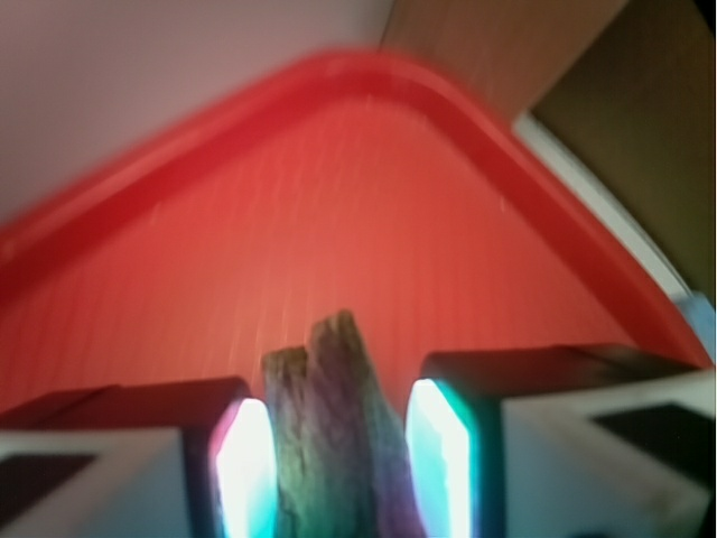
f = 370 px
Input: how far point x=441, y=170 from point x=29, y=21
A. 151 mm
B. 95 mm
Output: A
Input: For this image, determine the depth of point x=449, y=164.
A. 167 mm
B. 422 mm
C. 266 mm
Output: A
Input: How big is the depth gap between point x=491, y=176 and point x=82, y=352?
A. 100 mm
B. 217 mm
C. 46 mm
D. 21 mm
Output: C
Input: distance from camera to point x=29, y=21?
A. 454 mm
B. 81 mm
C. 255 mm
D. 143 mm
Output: B
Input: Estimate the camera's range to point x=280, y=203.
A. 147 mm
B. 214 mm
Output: A
